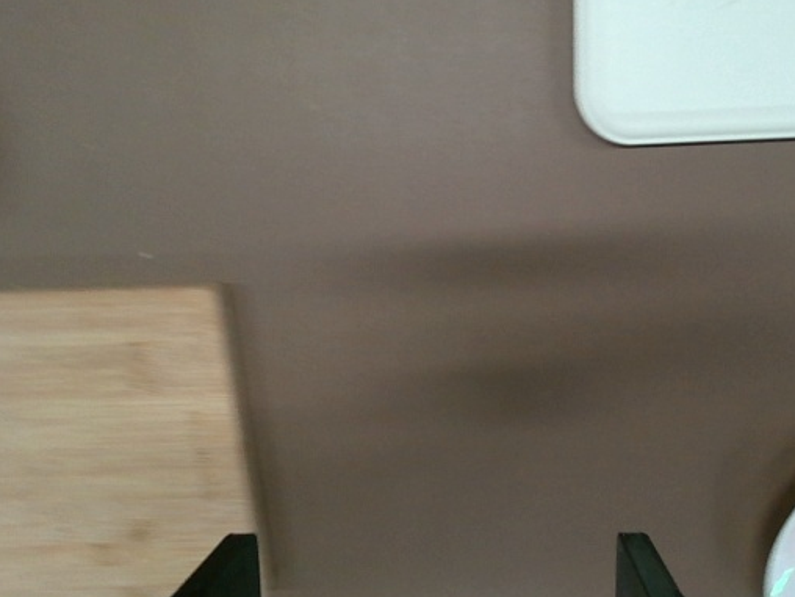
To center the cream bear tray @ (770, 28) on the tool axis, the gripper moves 7.2 in to the right and 8.5 in up.
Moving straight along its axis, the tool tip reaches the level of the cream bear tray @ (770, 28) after 8.4 in.
